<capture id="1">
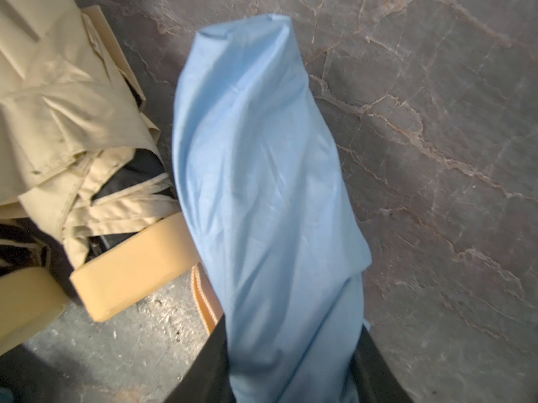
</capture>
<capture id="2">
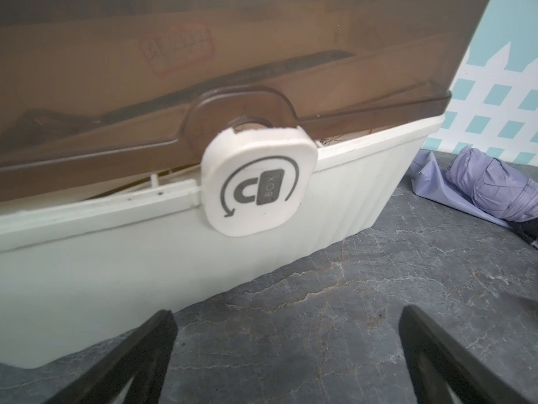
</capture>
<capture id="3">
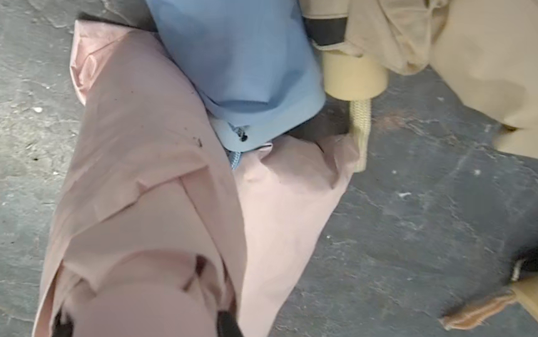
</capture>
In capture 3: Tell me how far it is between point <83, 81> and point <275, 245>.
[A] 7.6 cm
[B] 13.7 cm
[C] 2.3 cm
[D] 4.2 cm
[B] 13.7 cm
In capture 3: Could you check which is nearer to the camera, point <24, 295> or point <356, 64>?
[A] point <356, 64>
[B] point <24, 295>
[A] point <356, 64>
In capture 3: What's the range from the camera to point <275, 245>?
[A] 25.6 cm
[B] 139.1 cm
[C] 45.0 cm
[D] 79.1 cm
[A] 25.6 cm
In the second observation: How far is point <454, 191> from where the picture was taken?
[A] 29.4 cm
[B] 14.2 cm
[A] 29.4 cm
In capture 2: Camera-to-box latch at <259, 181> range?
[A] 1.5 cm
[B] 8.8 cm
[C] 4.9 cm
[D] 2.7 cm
[B] 8.8 cm
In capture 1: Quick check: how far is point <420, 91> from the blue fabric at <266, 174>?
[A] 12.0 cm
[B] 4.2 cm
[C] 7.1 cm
[A] 12.0 cm
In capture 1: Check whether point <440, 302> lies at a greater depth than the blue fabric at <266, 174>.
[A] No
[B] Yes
[B] Yes
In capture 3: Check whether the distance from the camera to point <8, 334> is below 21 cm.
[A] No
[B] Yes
[A] No
